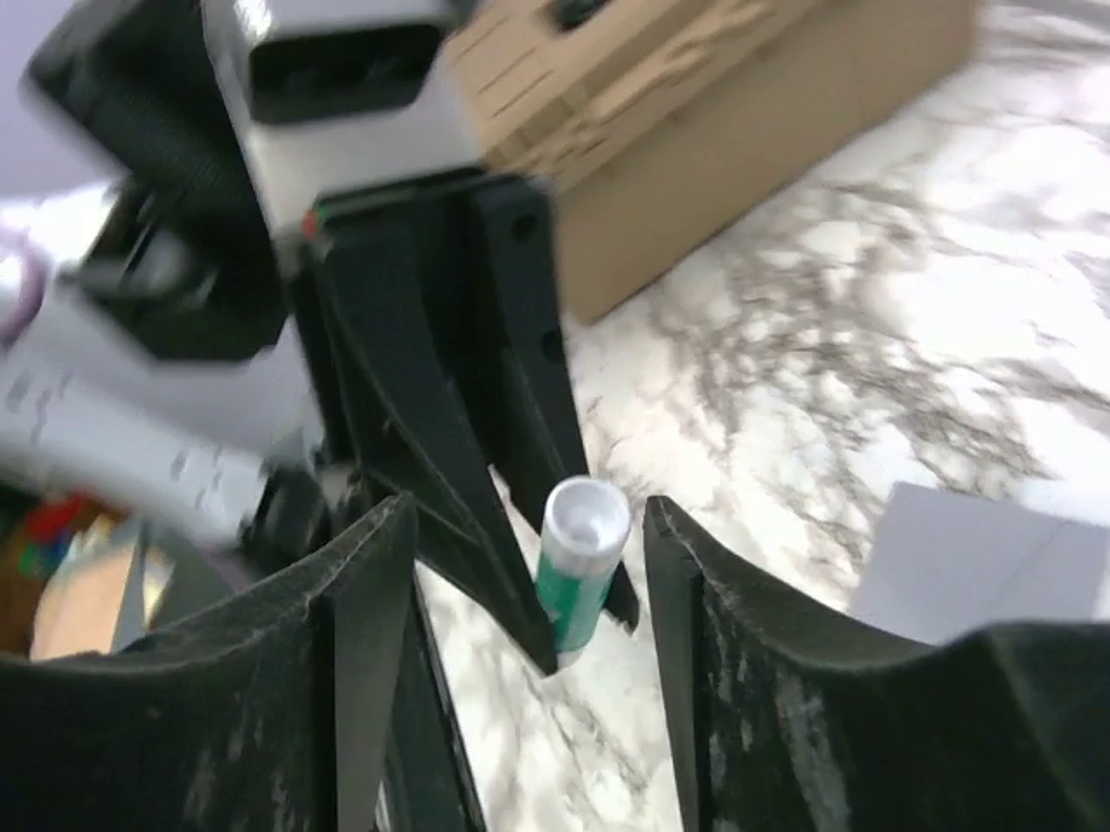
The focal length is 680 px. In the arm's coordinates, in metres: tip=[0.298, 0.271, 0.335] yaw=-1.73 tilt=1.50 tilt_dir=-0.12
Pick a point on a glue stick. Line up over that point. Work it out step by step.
Glue stick: at (580, 564)
Spot straight below the gripper: (547, 520)
Offset right in the picture ≈ 0.003 m
Offset up in the picture ≈ -0.009 m
Picture right, in the arm's axes = (cos(yaw), sin(yaw)) = (cos(-1.73), sin(-1.73)) = (-0.159, -0.987)
Picture up, in the arm's axes = (-sin(yaw), cos(yaw)) = (0.987, -0.159)
Move = offset right × picture right + offset up × picture up = 0.003 × (-0.159, -0.987) + (-0.009) × (0.987, -0.159) = (-0.009, -0.002) m
Goal = tip + move = (0.298, 0.271) + (-0.009, -0.002) = (0.289, 0.269) m
Distance to move = √((-0.009)² + (-0.002)²) = 0.009 m
Lined up to begin with (within 0.02 m)? 0.009 < 0.02, so yes
